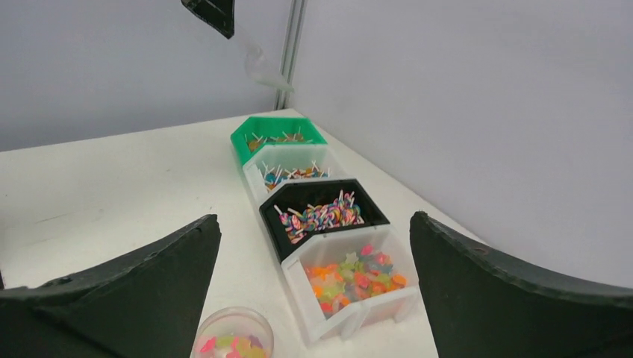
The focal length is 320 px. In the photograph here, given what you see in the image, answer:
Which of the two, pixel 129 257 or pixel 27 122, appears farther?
pixel 27 122

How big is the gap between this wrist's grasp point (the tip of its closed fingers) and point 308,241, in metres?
0.317

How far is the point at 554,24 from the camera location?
19.74 inches

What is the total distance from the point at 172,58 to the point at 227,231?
44.8cm

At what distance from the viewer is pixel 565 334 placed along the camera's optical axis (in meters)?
0.057

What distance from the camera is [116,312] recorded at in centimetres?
7.2

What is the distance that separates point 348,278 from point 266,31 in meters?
0.680

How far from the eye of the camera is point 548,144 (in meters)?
0.544

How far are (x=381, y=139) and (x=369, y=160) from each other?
0.222 feet

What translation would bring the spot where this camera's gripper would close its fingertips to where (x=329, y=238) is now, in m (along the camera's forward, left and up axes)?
(0.315, -0.019, -0.063)

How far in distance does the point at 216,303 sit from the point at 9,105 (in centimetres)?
54.2

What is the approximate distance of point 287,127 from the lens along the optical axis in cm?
75.9

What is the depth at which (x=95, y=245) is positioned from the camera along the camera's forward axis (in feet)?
1.482

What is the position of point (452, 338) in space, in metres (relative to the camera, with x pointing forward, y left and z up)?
(0.103, -0.044, -0.051)

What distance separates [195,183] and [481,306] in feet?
1.946

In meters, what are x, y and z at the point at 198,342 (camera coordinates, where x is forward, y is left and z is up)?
(0.366, 0.135, -0.184)

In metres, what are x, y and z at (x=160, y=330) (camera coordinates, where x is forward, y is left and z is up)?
(0.092, 0.045, -0.043)

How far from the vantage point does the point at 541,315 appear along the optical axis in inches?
2.44

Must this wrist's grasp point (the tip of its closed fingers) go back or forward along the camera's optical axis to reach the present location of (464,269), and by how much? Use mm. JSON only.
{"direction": "back", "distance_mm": 56}

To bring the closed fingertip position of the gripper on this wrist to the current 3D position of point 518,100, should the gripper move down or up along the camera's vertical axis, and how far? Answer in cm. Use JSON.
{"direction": "up", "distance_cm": 16.1}

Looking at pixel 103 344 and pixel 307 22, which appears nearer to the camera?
pixel 103 344

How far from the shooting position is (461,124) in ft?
2.111

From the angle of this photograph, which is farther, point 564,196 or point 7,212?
point 564,196

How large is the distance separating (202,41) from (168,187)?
1.243 feet

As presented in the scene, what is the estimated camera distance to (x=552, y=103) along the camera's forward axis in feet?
1.730

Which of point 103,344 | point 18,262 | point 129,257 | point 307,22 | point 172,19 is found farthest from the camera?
point 307,22

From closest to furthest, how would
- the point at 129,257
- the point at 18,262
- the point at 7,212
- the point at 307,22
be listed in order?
the point at 129,257 → the point at 18,262 → the point at 7,212 → the point at 307,22
